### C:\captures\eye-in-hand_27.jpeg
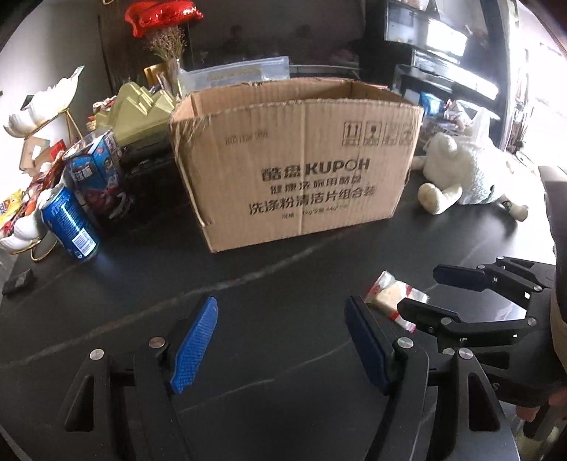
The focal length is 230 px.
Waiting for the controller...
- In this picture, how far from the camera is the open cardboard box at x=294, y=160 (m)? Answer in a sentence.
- I'd say 0.183 m.
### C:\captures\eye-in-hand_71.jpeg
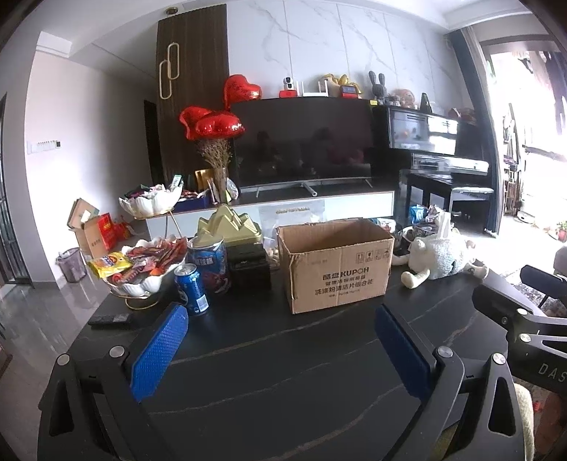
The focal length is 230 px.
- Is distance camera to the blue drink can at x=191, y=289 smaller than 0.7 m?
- Yes.
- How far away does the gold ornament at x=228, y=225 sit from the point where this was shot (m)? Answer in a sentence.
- It's about 0.636 m away.
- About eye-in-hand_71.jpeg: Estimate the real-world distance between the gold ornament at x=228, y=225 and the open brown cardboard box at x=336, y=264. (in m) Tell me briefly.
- About 0.340 m, straight-line.
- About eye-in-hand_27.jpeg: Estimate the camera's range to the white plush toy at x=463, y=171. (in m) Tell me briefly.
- 0.265 m or so.
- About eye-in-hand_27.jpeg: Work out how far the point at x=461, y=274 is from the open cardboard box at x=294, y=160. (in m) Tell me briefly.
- About 0.173 m, straight-line.
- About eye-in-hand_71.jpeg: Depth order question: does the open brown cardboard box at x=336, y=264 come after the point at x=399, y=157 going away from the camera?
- No.
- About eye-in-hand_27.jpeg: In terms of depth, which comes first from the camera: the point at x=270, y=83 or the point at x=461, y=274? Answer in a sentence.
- The nearer one is the point at x=461, y=274.
